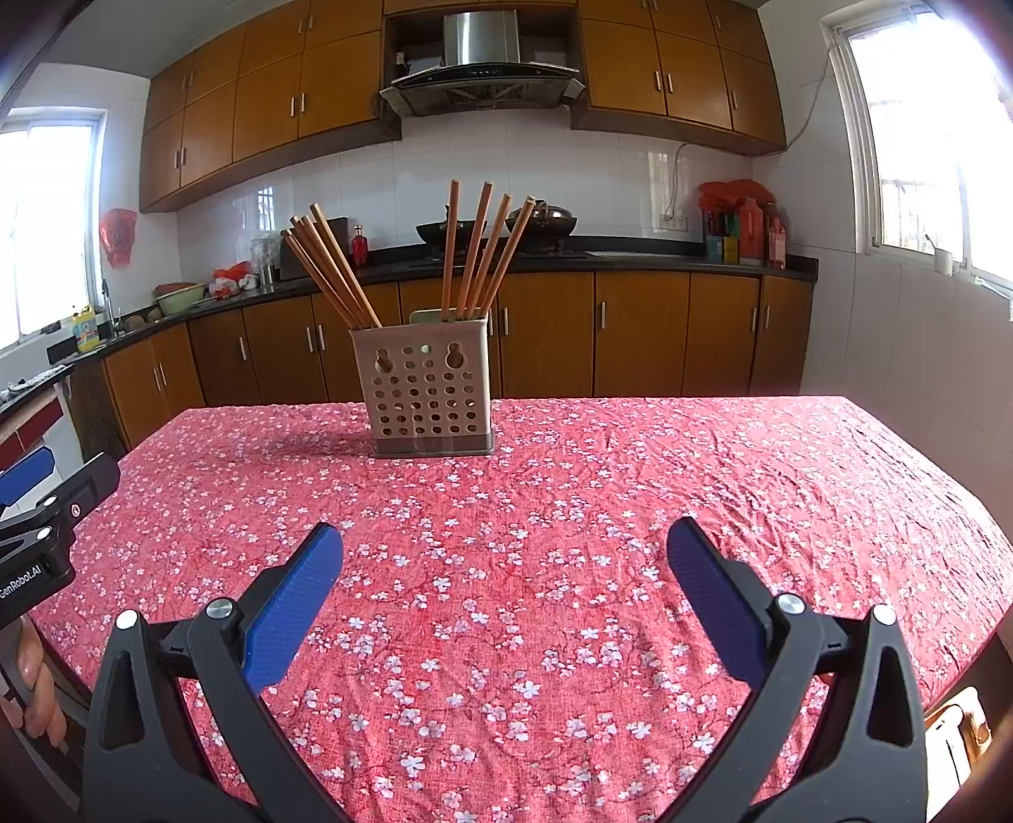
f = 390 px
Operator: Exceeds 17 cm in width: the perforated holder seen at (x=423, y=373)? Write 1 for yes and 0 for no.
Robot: 0
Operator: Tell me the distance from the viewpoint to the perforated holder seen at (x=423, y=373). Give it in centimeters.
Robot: roughly 37.1 cm
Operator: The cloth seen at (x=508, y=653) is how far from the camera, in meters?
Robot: roughly 0.199 m
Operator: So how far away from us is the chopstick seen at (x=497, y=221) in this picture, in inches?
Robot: roughly 11.3 in
